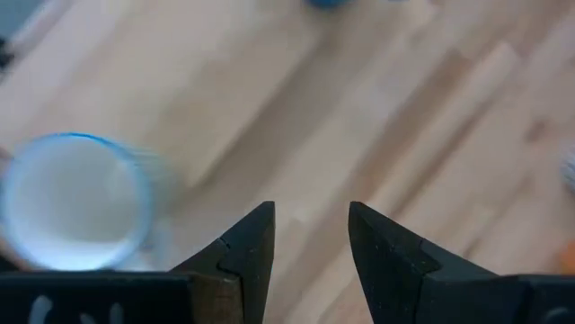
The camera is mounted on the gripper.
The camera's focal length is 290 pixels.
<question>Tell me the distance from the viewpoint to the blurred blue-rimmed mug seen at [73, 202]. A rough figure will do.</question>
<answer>169 millimetres</answer>
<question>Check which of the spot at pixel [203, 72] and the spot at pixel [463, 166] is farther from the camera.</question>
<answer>the spot at pixel [463, 166]</answer>
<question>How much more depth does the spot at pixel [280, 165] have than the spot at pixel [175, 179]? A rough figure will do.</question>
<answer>55 millimetres</answer>
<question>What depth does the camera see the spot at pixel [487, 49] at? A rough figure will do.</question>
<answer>347 millimetres</answer>
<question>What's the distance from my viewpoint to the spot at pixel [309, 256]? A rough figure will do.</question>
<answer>335 millimetres</answer>
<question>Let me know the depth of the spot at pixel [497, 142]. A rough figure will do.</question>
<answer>352 millimetres</answer>
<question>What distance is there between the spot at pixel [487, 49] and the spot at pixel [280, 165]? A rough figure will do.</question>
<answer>286 millimetres</answer>
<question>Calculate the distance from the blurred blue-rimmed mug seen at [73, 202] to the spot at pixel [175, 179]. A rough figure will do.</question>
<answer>107 millimetres</answer>
